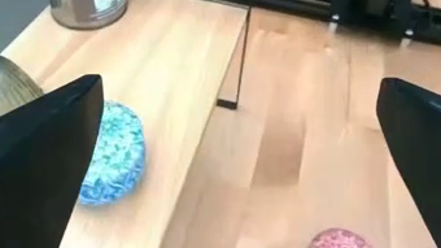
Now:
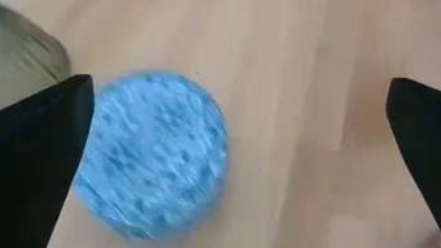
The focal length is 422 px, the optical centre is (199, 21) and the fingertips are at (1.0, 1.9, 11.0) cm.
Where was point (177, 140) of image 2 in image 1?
[111, 138]
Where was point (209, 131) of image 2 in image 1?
[132, 134]
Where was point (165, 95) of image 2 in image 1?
[107, 114]
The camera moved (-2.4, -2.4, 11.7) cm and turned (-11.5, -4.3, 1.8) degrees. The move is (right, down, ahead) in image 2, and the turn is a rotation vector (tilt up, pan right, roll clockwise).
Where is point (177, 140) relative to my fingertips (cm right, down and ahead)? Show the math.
In image 1: (111, 138)
Lens distortion: small
With the camera's turn undone = (111, 138) rotated by (11.5, 4.3, -1.8) degrees = (148, 52)
Disparity in y = 52 - 140 = -88 px
Pixels from centre = 52 - 21 = 31 px
Depth = (focal length · move down - pixels from centre · move ahead) / disparity = (422 · (-2.4) - 31 · 11.7) / (-88) = (-1012.8 - 362.7) / (-88) = -1375.5 / (-88) = 15.6 cm
Right of the camera = (x - centre x) · depth / focal length = (177 - 199) · 15.6 / 422 = -0.8 cm
Down from the camera = (y - centre y) · depth / focal length = (140 - 21) · 15.6 / 422 = 4.4 cm
From the fingertips = (right, down, depth) - fingertips = (-0.8, 4.4, 15.6) - (1.0, 1.9, 11.0) = (-1.8, 2.5, 4.6) cm
Between the fingers? no
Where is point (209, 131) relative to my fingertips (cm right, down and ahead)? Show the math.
In image 1: (132, 134)
Lens distortion: small
With the camera's turn undone = (132, 134) rotated by (11.5, 4.3, -1.8) degrees = (168, 48)
Disparity in y = 48 - 131 = -83 px
Pixels from centre = 48 - 21 = 27 px
Depth = (focal length · move down - pixels from centre · move ahead) / disparity = (422 · (-2.4) - 27 · 11.7) / (-83) = (-1012.8 - 315.9) / (-83) = -1328.7 / (-83) = 16.0 cm
Right of the camera = (x - centre x) · depth / focal length = (209 - 199) · 16.0 / 422 = 0.4 cm
Down from the camera = (y - centre y) · depth / focal length = (131 - 21) · 16.0 / 422 = 4.2 cm
From the fingertips = (right, down, depth) - fingertips = (0.4, 4.2, 16.0) - (1.0, 1.9, 11.0) = (-0.6, 2.3, 5.0) cm
Between the fingers? no
